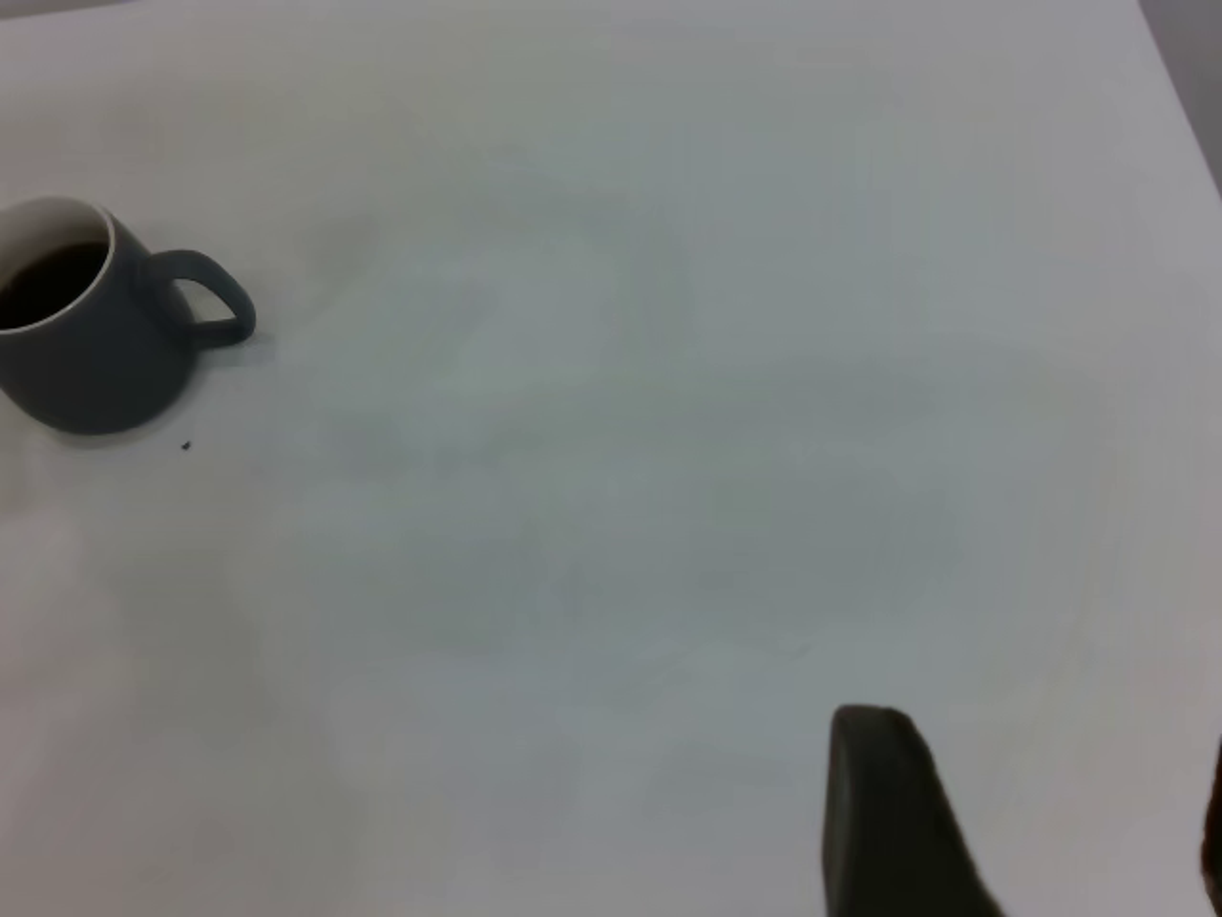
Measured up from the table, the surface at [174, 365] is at 1.5 centimeters.
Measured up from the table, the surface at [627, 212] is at 0.0 centimeters.
